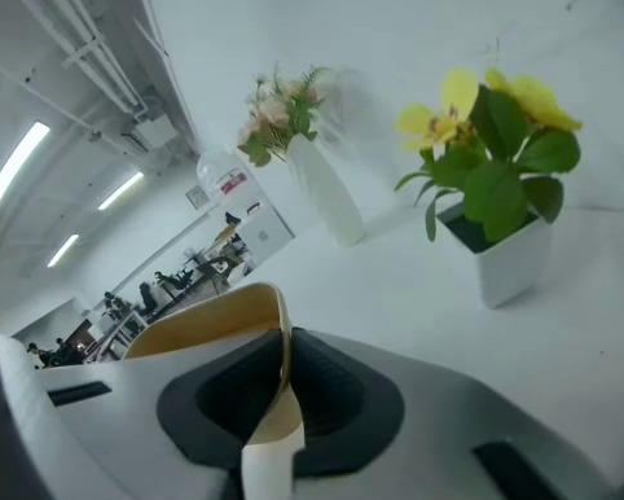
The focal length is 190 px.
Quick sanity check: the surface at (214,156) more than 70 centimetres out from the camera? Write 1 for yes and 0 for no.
1
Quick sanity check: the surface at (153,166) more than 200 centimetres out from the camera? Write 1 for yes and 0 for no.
1
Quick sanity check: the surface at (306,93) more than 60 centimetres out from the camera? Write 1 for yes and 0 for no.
0
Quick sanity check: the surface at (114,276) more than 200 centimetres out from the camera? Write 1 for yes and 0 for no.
1
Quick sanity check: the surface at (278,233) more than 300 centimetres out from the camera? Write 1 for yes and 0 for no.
0
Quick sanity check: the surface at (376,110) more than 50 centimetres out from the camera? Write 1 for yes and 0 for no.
0
